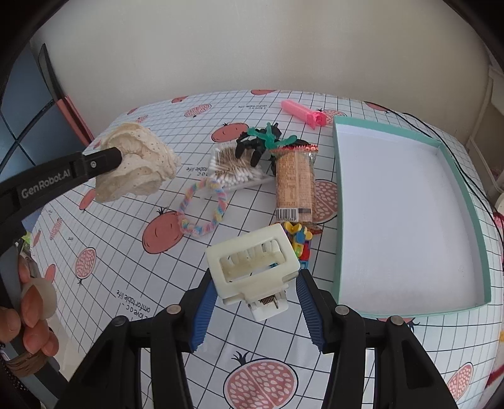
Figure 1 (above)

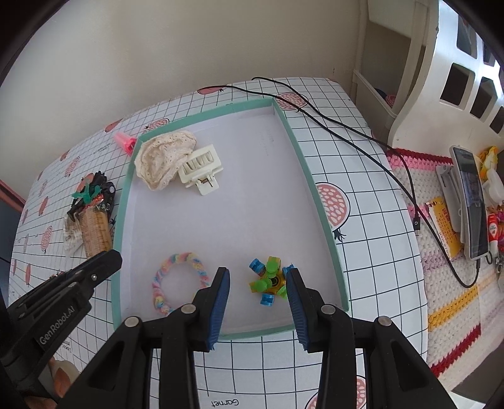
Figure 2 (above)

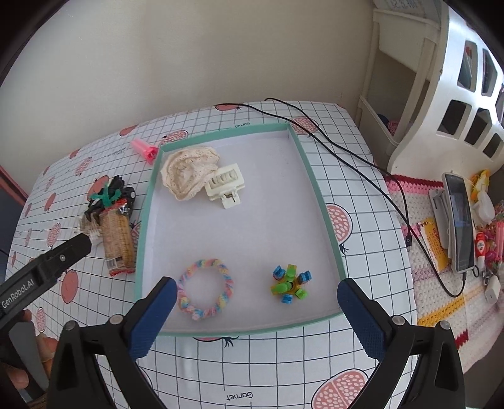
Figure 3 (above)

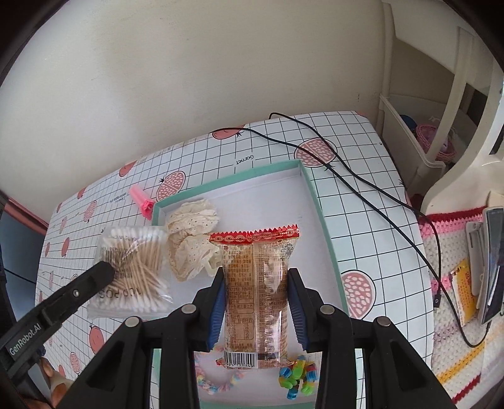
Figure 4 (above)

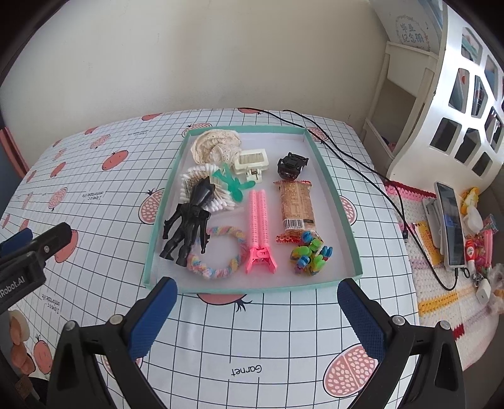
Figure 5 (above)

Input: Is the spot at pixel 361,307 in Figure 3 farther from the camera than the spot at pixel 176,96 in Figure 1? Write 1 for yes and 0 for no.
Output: 0
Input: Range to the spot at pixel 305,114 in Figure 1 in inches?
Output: 11.7
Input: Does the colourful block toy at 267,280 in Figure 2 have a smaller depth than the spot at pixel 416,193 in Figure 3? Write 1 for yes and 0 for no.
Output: 1
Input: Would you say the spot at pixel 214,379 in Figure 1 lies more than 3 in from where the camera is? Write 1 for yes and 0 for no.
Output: 1
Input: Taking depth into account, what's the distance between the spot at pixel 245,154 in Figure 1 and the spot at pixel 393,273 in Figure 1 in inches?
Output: 9.0
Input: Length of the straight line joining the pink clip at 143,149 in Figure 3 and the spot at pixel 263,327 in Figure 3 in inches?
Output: 14.3
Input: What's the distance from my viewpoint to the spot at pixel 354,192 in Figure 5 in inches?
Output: 11.3
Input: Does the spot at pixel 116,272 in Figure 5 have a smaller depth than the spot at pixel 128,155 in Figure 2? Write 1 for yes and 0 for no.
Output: 1
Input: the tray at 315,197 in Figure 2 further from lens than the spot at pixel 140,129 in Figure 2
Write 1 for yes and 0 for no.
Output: 0
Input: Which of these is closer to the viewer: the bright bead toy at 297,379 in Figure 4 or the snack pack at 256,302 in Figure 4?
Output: snack pack
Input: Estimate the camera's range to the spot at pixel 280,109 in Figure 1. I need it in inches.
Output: 13.9
